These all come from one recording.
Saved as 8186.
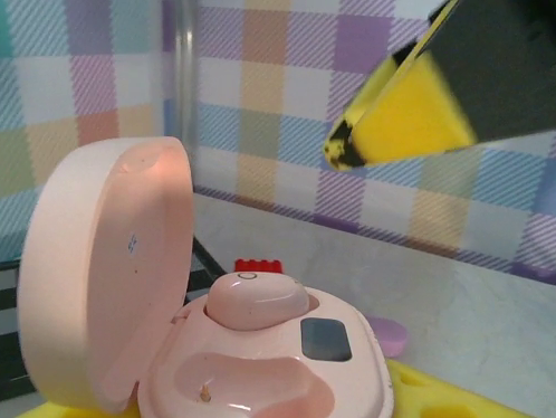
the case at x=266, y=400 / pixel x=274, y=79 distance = 79.0 cm.
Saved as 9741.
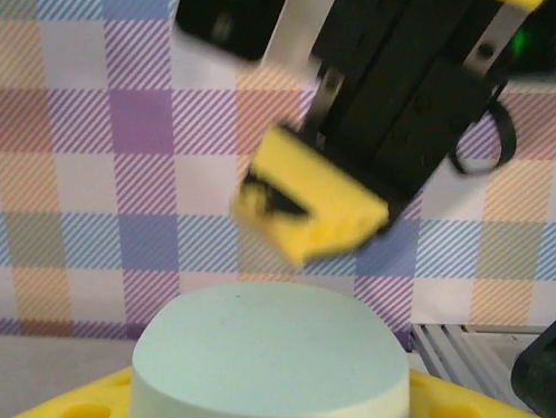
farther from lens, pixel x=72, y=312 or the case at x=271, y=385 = Pixel x=72, y=312.
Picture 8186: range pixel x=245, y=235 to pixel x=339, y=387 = 64.9 cm.
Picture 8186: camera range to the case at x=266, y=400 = 6.3 cm.
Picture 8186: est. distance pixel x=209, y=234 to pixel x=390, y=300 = 29.9 cm.
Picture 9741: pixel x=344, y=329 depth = 7.2 cm.
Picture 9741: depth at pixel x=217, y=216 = 63.7 cm.
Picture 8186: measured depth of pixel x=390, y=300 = 56.7 cm.
